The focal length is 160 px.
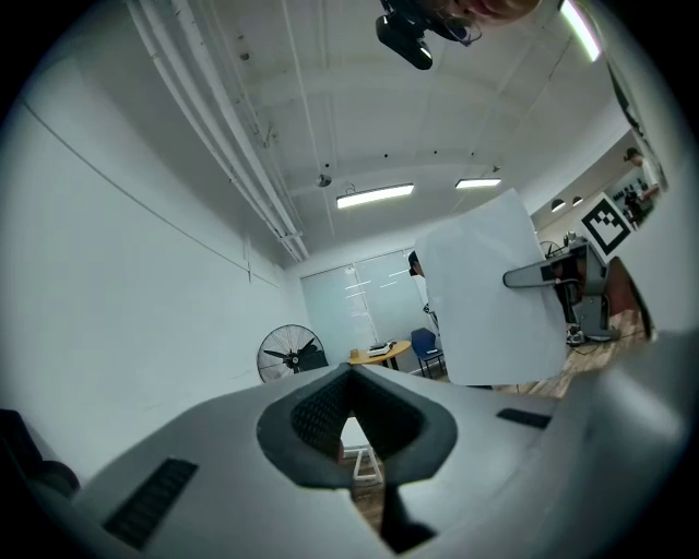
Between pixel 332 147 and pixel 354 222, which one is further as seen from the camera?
pixel 354 222

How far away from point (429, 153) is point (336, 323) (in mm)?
3919

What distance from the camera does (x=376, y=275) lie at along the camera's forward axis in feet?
10.721

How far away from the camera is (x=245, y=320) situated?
1.504m

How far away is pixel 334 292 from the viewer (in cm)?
321.8

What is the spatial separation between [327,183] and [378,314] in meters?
2.373

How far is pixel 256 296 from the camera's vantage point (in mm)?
1887

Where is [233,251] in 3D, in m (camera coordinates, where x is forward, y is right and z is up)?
(1.625, -1.290, 0.335)

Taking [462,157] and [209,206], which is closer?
[209,206]

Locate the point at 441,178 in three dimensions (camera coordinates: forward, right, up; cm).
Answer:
(308.1, 213.2, 233.9)

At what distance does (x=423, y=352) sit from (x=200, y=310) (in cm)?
317.2

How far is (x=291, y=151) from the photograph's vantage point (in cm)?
211.0

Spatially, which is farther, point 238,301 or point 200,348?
point 238,301

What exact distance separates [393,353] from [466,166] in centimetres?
417.9

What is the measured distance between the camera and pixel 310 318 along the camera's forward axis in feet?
10.170

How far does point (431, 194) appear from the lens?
360.9 centimetres

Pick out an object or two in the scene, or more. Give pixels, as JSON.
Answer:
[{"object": "sheet", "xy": [486, 296]}]

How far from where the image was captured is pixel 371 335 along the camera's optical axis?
2.987m
